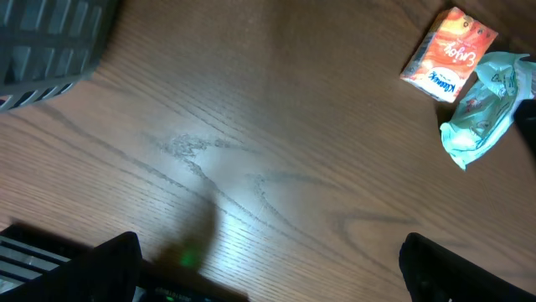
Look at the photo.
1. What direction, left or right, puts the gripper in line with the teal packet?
right
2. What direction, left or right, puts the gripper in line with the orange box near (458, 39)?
right
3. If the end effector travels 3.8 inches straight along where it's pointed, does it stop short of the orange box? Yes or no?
yes
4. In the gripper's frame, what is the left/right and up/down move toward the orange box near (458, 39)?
right by 7.0 inches, then up by 2.2 inches
